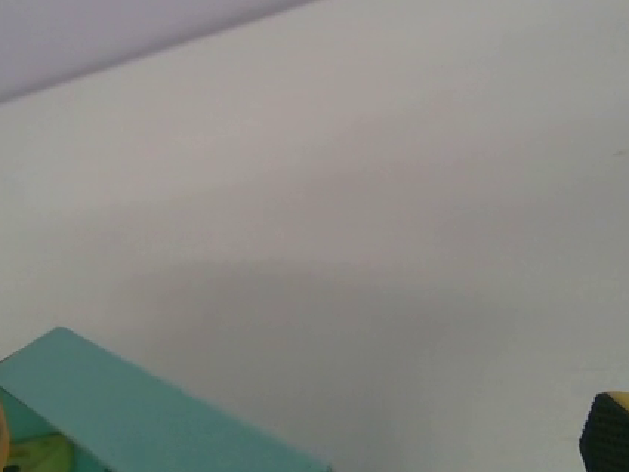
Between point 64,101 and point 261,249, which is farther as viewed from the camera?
point 64,101

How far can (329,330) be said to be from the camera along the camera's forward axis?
1.150ft

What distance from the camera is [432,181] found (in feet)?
1.232

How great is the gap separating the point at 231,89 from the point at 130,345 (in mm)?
237

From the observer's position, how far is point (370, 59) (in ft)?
1.496

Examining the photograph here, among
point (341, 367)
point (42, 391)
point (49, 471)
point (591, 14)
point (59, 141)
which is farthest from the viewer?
point (59, 141)

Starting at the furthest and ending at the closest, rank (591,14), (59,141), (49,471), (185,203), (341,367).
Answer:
(59,141), (185,203), (591,14), (341,367), (49,471)

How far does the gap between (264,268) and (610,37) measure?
0.900ft

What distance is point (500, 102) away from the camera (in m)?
0.386

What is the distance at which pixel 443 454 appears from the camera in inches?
11.51

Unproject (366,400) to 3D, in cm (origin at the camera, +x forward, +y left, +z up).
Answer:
(32.0, -2.8, -8.9)

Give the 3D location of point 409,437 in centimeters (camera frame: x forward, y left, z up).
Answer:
(30.3, -4.8, -10.3)

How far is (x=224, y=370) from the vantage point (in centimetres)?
36.5

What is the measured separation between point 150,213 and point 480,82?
0.271 metres

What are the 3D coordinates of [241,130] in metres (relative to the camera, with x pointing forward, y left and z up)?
(0.472, 0.060, 0.087)

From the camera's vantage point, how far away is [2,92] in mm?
652

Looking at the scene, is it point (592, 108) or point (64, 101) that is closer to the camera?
point (592, 108)

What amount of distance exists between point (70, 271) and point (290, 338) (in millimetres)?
217

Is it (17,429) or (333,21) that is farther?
(333,21)

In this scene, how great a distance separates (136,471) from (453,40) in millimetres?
365

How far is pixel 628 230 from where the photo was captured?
0.312 metres

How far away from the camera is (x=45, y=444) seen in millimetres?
273

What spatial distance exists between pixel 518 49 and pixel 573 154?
0.100 metres
